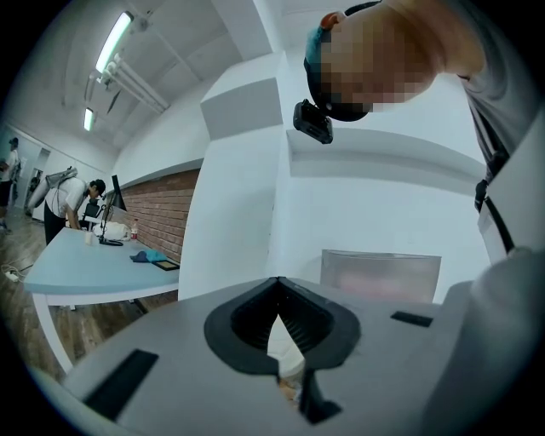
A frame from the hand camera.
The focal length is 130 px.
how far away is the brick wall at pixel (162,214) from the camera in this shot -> About 0.873 m.
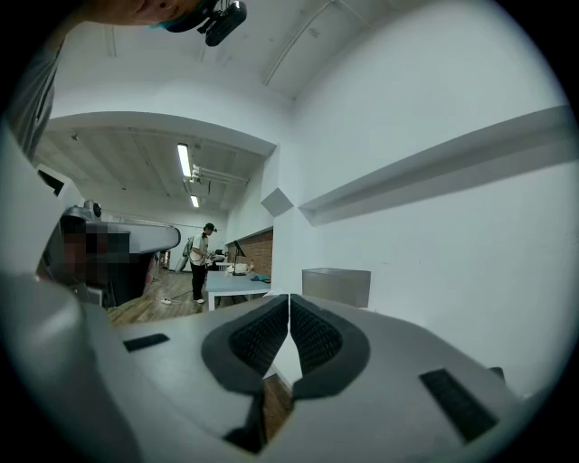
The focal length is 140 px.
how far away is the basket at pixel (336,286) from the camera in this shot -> About 0.644 m.
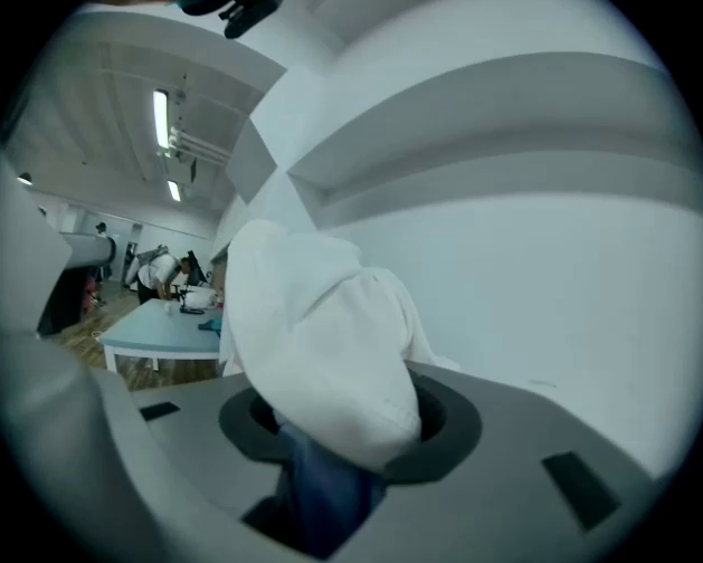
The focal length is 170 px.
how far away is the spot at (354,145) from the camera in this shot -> About 0.328 m.
